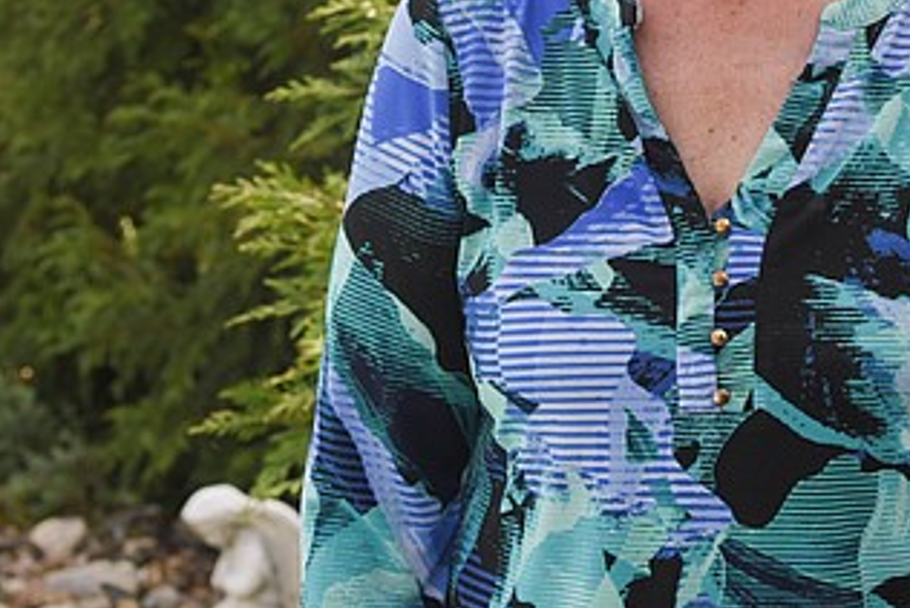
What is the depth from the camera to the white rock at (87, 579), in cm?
561.3
